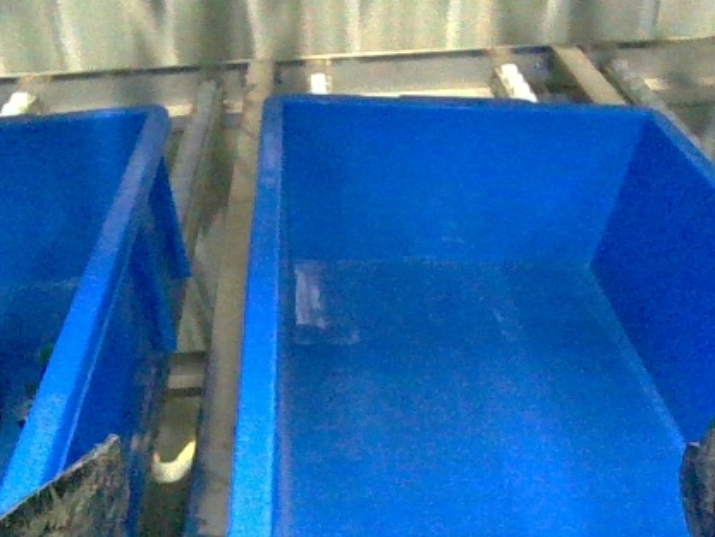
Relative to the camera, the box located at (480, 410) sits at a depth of 55.1 cm.
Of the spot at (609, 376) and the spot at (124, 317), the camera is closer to the spot at (124, 317).
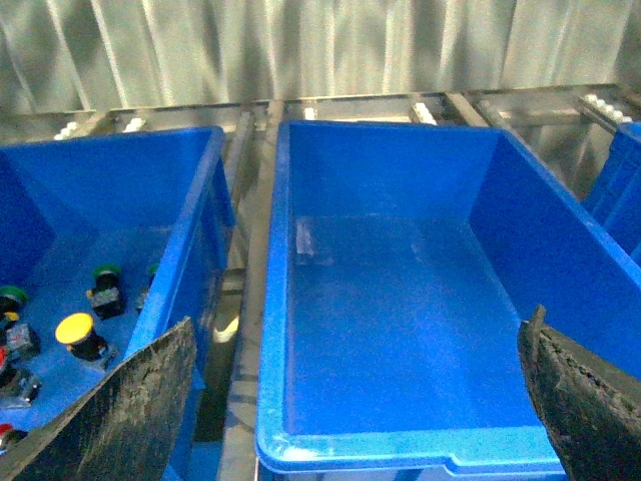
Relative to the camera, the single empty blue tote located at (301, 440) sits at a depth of 22.8 cm.
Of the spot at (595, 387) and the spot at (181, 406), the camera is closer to the spot at (595, 387).
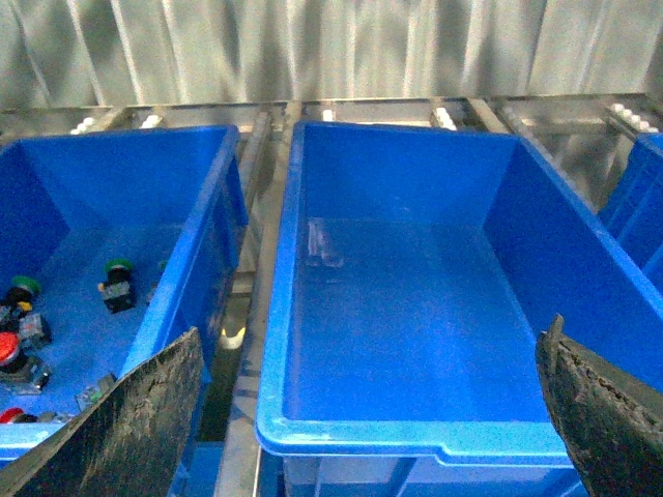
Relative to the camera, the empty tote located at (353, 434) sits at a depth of 24.5 cm.
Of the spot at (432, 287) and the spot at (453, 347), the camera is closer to the spot at (453, 347).
